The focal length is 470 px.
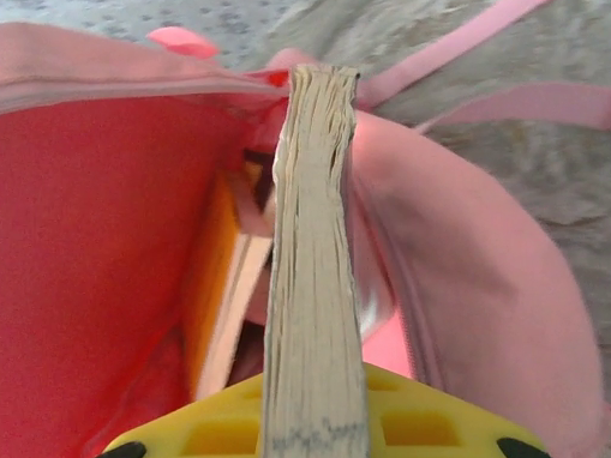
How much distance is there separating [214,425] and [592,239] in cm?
27.5

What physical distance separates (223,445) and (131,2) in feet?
2.355

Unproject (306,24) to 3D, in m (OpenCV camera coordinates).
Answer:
(0.002, -0.262, 0.588)

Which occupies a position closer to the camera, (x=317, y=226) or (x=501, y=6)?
(x=317, y=226)

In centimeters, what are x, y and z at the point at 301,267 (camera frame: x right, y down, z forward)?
(-0.1, 0.6, 7.1)

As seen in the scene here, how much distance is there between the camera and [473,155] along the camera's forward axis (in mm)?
351

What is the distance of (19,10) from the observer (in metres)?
0.649

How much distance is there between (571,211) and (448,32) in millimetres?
194

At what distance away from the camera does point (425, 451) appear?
61mm

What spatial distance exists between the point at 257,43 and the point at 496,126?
46.4cm

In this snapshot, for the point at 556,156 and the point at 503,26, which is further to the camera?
the point at 503,26

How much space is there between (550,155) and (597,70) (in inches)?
2.32

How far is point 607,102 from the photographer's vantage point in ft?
0.912

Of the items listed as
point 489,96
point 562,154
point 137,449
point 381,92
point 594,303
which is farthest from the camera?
point 381,92

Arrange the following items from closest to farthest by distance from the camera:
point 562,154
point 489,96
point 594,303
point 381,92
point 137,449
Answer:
point 137,449, point 594,303, point 562,154, point 489,96, point 381,92

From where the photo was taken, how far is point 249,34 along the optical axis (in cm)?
71.5

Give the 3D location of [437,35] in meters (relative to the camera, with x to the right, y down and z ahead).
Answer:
(0.116, -0.170, 0.401)

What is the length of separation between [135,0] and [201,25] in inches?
3.82

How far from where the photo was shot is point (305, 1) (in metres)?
0.601

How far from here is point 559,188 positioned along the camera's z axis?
0.293m

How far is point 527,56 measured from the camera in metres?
0.327

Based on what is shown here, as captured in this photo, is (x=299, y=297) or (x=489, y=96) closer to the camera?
(x=299, y=297)

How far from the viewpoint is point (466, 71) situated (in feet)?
1.210
